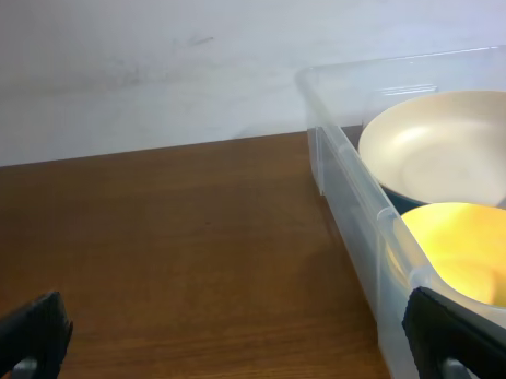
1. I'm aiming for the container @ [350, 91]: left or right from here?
Going by the photo, right.
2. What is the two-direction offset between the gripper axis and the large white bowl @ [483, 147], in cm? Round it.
It's 28 centimetres to the right and 7 centimetres down.
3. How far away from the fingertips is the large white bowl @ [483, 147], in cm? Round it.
Around 42 centimetres, I'd say.
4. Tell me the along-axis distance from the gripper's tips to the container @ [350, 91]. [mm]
380 millimetres in the pointing direction.
